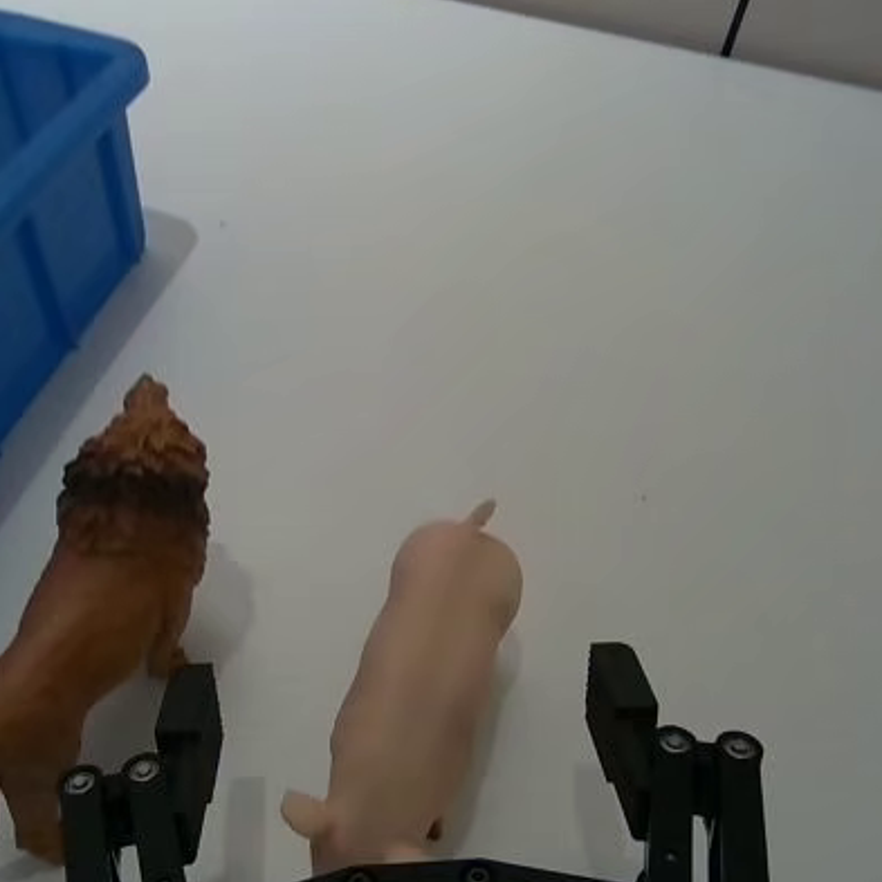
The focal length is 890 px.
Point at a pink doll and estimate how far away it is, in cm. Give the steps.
Pixel: (441, 589)
Opposite edges: (357, 665), (486, 724)
Size in pixels = √((486 − 357)² + (724 − 665)²) = 142 px
Real size ≈ 3.1 cm
Distance from the camera = focal length × real size / size in pixels = 890 × 3.1 / 142 = 19.4 cm
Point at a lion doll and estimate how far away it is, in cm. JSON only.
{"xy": [99, 589], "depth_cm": 17.7}
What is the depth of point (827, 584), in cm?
24.7
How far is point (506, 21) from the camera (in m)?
0.44
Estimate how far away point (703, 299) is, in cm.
32.2
